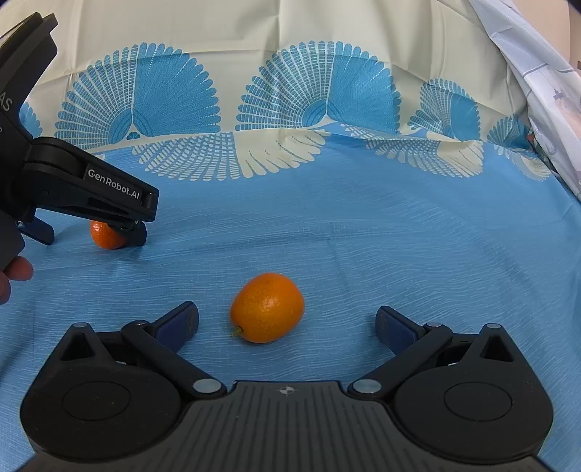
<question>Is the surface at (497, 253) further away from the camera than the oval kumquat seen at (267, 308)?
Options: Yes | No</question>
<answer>Yes</answer>
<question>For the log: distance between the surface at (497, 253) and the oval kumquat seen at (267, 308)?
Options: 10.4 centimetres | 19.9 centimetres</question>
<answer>19.9 centimetres</answer>
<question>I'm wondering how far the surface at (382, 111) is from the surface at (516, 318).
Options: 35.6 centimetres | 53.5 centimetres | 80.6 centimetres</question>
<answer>35.6 centimetres</answer>
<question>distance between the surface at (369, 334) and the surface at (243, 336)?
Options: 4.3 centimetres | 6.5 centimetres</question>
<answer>6.5 centimetres</answer>
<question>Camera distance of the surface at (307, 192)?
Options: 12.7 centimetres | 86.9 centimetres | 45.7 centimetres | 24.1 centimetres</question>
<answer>24.1 centimetres</answer>
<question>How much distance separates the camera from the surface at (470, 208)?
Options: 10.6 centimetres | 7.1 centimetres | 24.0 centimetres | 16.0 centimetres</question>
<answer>24.0 centimetres</answer>
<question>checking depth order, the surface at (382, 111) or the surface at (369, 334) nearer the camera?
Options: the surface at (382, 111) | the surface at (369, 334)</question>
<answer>the surface at (369, 334)</answer>
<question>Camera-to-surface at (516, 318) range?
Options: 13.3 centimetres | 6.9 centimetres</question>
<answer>13.3 centimetres</answer>
